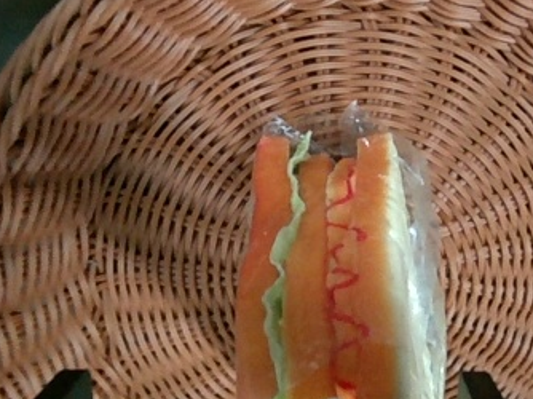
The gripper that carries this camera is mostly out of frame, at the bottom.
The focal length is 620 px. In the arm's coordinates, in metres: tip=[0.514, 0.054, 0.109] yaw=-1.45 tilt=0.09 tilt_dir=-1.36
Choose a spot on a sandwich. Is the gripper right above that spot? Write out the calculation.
Sandwich: pixel (337, 305)
Where the gripper would land: (280, 383)
Gap right in the image ≈ 0.015 m
Gap up in the image ≈ 0.019 m
Image right, in the arm's axes = (cos(yaw), sin(yaw)) = (cos(-1.45), sin(-1.45)) = (0.121, -0.993)
Image up, in the arm's axes = (-sin(yaw), cos(yaw)) = (0.993, 0.121)
Move = gap right × image right + gap up × image up = 0.015 × (0.121, -0.993) + 0.019 × (0.993, 0.121) = (0.021, -0.013) m
Goal = tip + move = (0.514, 0.054) + (0.021, -0.013) = (0.535, 0.041) m
Length of the move = √(0.021² + (-0.013)²) = 0.025 m
Lined up (within 0.02 m)? 0.025 ≥ 0.02, so no
